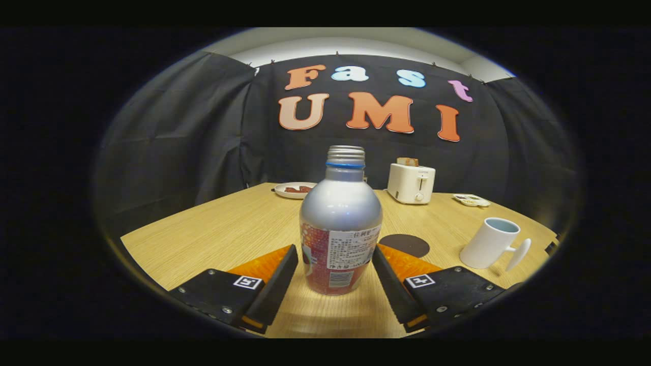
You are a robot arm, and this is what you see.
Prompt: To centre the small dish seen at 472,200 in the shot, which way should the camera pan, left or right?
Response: right

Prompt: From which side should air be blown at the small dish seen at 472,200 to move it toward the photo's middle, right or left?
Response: right

